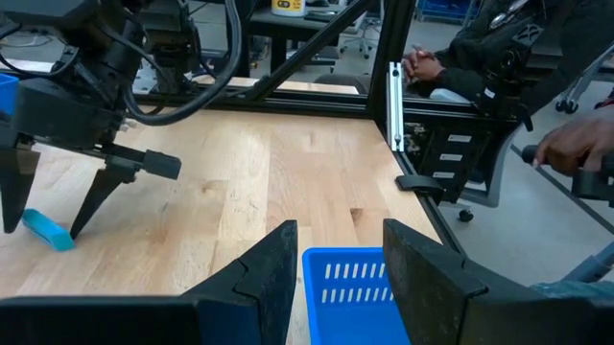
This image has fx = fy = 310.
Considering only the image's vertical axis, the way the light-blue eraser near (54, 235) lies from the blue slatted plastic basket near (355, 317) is up.
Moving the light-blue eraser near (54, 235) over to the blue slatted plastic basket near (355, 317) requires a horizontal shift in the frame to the right.
